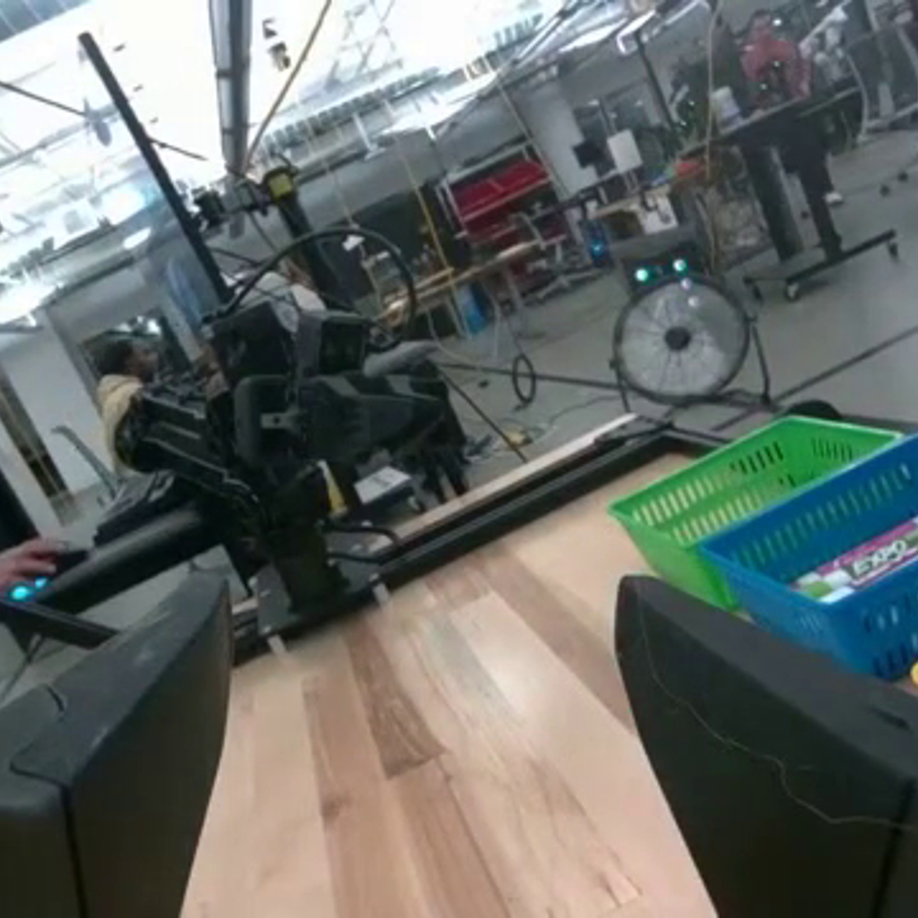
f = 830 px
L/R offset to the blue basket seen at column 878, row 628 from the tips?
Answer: 23 centimetres to the right
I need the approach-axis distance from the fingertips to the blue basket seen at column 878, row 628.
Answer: 23 centimetres
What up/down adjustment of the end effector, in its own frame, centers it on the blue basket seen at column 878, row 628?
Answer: 14 centimetres down
